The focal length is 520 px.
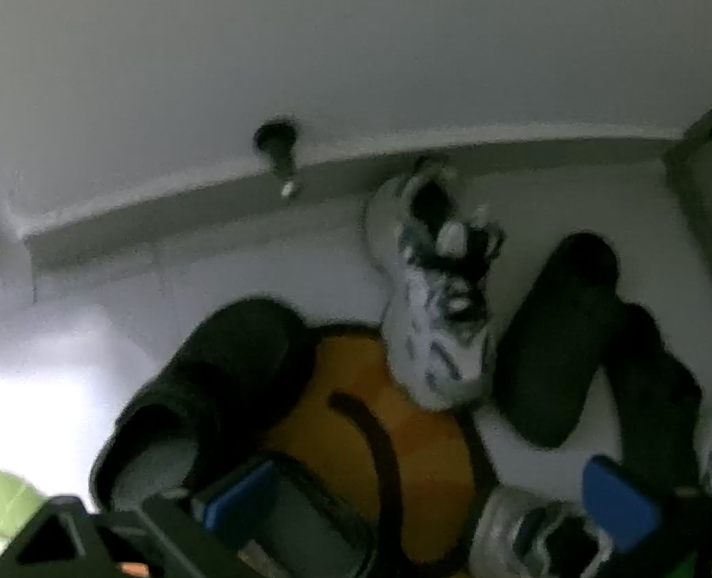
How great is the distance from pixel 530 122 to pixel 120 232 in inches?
18.88

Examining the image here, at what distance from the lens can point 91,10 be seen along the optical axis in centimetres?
26.3

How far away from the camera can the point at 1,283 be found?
1.539 ft

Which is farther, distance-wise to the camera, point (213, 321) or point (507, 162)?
point (507, 162)

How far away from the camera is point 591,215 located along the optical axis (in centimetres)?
66.4

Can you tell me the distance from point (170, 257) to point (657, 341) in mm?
579

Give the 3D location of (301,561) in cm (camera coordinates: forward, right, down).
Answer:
(37.0, -5.0, 21.8)

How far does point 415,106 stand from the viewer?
0.490m

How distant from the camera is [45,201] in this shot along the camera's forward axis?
16.17 inches

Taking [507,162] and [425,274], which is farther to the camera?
[507,162]

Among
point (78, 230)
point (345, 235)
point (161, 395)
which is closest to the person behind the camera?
point (161, 395)

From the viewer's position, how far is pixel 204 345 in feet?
1.368

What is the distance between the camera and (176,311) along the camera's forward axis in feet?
1.641

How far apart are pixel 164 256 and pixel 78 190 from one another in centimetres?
12.8

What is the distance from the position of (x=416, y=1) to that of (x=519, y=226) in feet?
1.146

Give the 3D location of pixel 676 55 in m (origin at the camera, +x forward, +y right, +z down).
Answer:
(0.482, 0.372, -0.300)

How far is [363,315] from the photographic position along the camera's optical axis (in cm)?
53.8

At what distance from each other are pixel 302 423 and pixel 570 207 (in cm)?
46.2

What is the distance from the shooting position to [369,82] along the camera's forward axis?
43.7 centimetres

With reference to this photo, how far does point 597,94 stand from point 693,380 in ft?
1.231

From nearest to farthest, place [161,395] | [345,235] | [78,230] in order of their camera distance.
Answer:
[161,395], [78,230], [345,235]

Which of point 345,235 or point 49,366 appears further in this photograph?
point 345,235

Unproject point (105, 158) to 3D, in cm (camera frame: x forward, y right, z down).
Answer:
(40.1, -22.2, -11.8)
